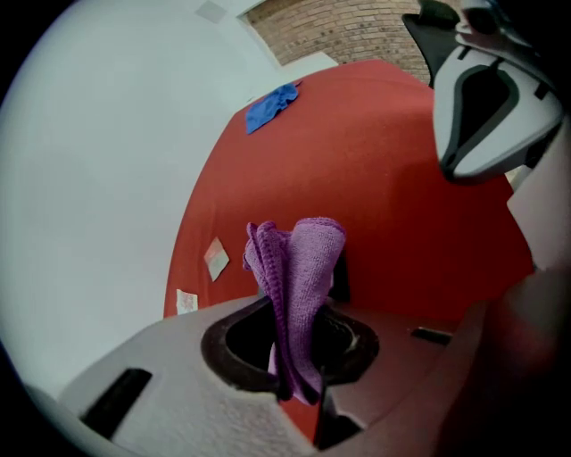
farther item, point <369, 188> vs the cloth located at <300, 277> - point <369, 188>
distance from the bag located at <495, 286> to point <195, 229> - bag not visible
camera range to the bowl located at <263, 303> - bowl not visible
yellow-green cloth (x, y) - not visible
